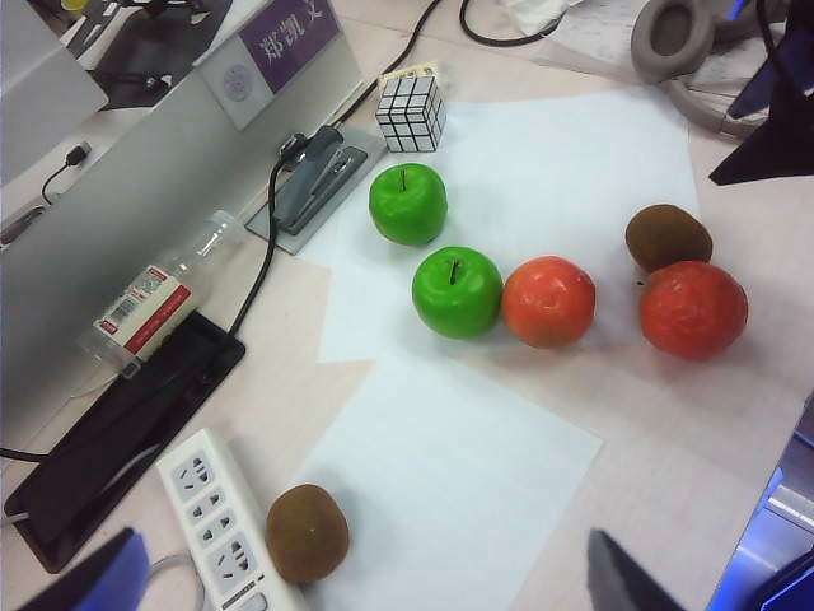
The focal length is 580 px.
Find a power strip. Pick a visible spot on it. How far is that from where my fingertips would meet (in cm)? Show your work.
Where the fingertips would meet: pixel (361, 538), depth ≈ 9.5 cm
Power strip: pixel (215, 514), depth ≈ 47.6 cm
Forward = object depth - fingertip depth = 47.6 - 9.5 = 38.1 cm
Right of the fingertips ≈ -15.7 cm
Down from the fingertips ≈ 13.2 cm
Straight-line distance = √(forward² + right² + down²) = √(38.1² + (-15.7)² + 13.2²) = 43.3 cm
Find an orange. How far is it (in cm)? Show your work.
Pixel: (550, 302)
Opposite edges: (501, 301), (595, 301)
Span in the image = 595 - 501 = 94 px
True span ≈ 7.5 cm
Depth = focal length × true span / span in the image = 580 × 7.5 / 94 = 46.3 cm
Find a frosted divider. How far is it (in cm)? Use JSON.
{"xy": [141, 203], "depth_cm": 60.0}
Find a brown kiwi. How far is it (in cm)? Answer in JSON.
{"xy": [667, 236], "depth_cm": 48.0}
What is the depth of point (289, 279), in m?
0.632
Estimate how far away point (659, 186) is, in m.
0.565
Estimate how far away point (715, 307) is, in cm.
41.8
